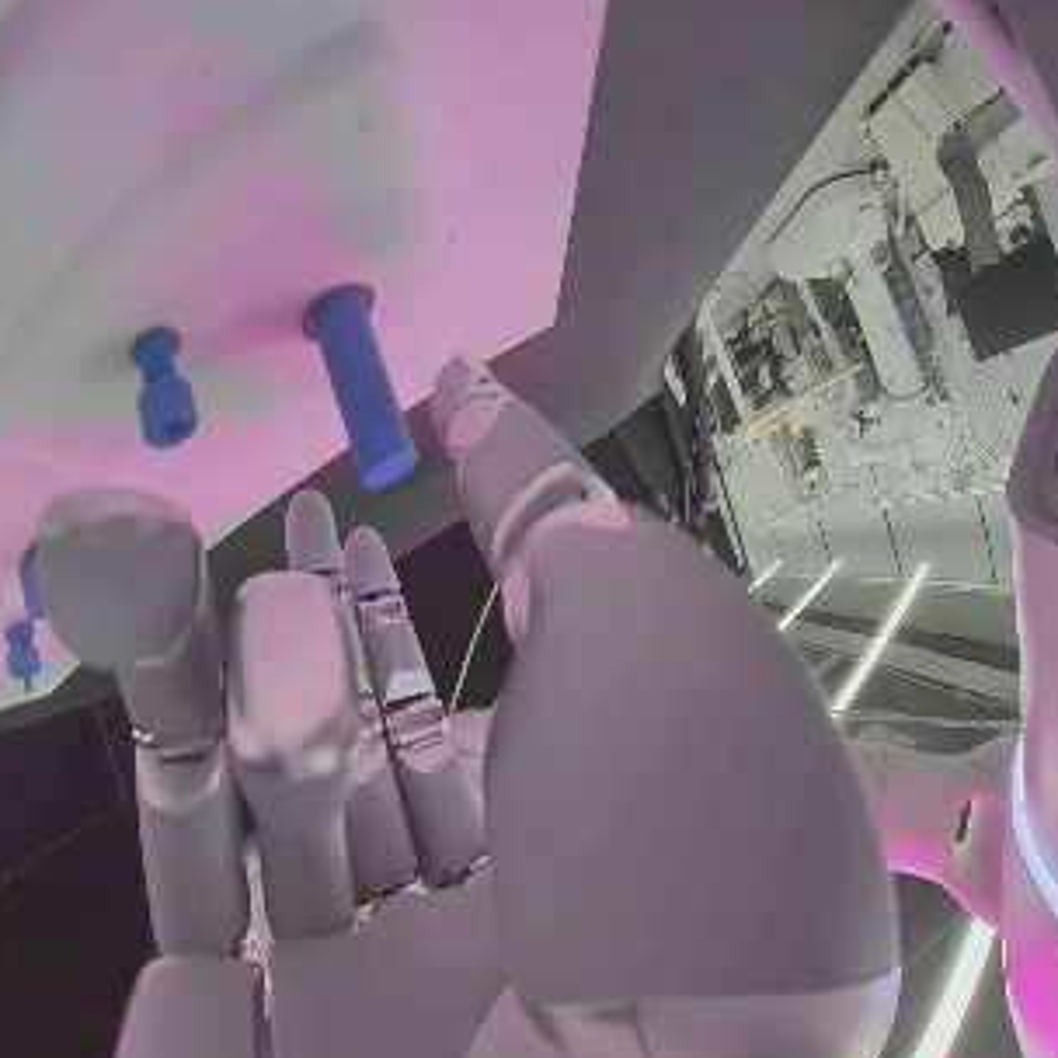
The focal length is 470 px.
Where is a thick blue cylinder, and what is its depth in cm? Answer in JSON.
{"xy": [377, 433], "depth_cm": 11.4}
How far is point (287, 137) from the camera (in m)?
0.067
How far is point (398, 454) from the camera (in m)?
0.116
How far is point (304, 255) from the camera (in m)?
0.097
